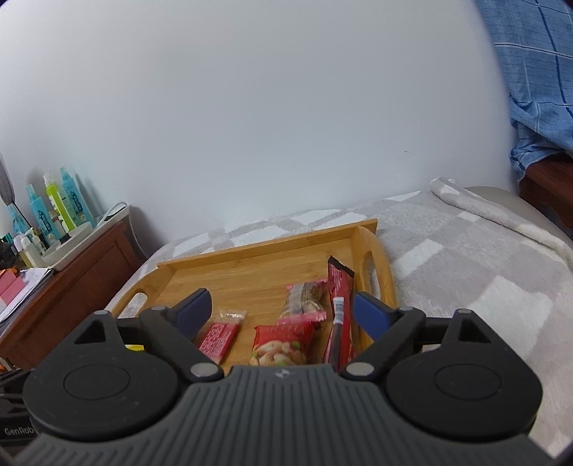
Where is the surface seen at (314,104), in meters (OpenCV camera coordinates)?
(0.061, -0.237, 0.474)

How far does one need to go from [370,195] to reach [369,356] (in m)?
0.52

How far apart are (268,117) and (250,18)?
0.705 ft

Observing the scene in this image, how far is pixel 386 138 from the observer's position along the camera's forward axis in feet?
1.57

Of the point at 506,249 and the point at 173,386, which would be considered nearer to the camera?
the point at 173,386

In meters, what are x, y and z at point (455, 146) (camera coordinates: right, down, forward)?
(0.356, -0.169, 0.451)

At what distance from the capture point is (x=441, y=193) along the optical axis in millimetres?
412

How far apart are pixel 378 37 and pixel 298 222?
399mm

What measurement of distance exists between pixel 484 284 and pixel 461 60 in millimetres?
436

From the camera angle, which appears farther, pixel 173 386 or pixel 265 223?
pixel 265 223

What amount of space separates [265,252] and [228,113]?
0.31 metres

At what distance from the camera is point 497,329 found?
0.547 feet

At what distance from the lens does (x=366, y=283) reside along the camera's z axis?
266 mm

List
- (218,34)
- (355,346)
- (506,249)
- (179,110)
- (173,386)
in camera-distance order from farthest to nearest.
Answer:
(179,110) > (218,34) > (506,249) > (355,346) > (173,386)

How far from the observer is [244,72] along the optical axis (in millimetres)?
463

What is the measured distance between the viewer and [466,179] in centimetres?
47.7

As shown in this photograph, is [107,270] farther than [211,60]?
Yes

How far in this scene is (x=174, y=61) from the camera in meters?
0.47

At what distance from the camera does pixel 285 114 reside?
0.49 metres

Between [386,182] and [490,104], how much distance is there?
0.30 m

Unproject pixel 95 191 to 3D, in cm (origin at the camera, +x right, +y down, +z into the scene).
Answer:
(-58.3, -11.4, 67.8)

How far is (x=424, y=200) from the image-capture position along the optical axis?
1.449ft

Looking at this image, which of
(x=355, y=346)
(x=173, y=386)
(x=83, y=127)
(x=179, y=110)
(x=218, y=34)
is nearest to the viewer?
(x=173, y=386)
